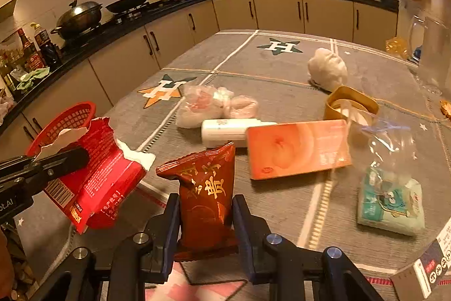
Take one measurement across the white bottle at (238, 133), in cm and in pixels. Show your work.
Physical size ≈ 2.9 cm
Edges: (238, 119), (239, 147)
Size in the image = √((239 − 238)² + (147 − 119)²) = 28 px
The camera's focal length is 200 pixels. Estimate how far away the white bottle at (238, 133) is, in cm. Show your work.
Distance from the camera = focal length × physical size / size in the image = 200 × 2.9 / 28 = 20.7 cm
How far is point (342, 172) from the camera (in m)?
0.164
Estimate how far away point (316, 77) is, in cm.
25.3
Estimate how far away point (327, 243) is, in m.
0.127
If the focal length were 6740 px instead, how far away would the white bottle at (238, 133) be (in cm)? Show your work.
Distance from the camera = focal length × physical size / size in the image = 6740 × 2.9 / 28 = 698.1 cm
